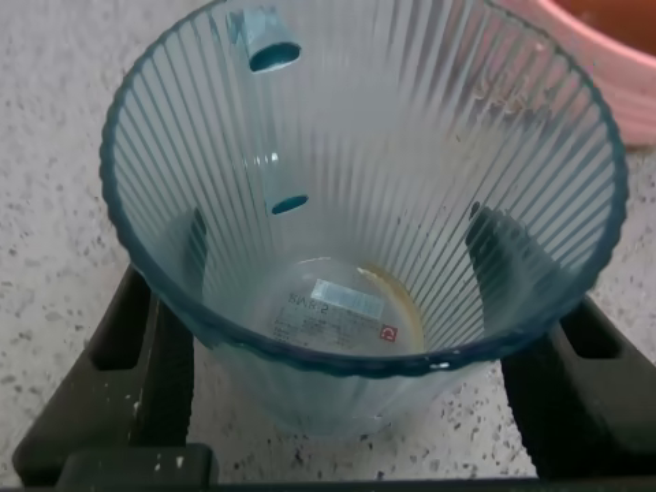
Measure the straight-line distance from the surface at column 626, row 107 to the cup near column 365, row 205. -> 116 mm.
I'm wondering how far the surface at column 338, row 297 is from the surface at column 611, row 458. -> 109 mm.
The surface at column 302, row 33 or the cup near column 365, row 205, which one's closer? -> The surface at column 302, row 33.
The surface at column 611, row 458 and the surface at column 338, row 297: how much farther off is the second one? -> 102 mm.
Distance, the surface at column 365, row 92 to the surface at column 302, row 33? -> 24 mm.
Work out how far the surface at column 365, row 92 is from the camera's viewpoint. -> 128 mm.
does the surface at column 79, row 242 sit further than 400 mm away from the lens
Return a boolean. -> False
